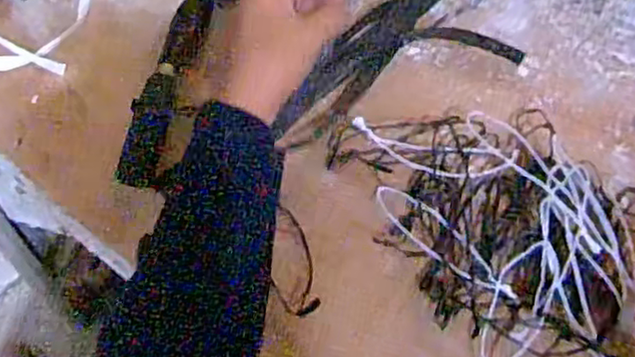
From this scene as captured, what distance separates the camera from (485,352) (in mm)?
432

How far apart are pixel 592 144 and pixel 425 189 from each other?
5.37 inches

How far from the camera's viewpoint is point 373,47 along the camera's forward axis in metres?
0.548

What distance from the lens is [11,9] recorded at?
55.4cm

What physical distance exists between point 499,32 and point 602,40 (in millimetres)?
83

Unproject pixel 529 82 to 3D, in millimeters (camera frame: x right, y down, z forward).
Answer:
(167, -78, 545)

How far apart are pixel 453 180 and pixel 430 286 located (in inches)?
3.20

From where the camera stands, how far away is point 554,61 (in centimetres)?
55.5

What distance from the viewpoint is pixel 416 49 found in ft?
1.811

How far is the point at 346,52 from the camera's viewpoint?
21.38 inches

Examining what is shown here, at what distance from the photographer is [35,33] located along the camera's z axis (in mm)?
569

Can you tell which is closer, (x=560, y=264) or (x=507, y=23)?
(x=560, y=264)

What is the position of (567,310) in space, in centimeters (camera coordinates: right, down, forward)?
(15.3, 8.1, 43.7)

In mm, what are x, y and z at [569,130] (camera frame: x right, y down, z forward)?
(189, -38, 525)

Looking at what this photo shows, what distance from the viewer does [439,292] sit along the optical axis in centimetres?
44.5

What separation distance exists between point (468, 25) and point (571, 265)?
0.223m

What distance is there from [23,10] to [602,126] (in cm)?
49.7

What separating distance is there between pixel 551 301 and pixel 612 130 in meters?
0.161

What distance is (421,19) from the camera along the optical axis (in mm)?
560

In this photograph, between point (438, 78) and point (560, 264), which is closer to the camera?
point (560, 264)
